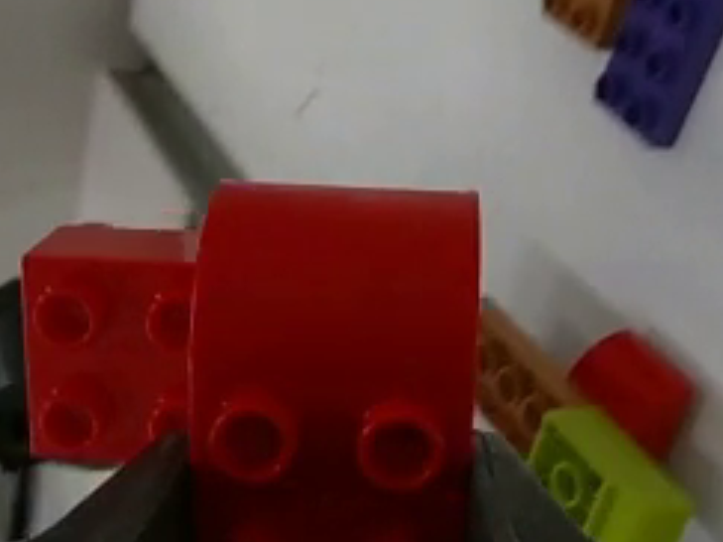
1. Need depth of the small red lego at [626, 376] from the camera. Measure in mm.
352mm from the camera.
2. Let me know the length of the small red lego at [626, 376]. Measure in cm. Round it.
It measures roughly 4cm.
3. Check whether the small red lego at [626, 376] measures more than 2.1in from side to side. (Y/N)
N
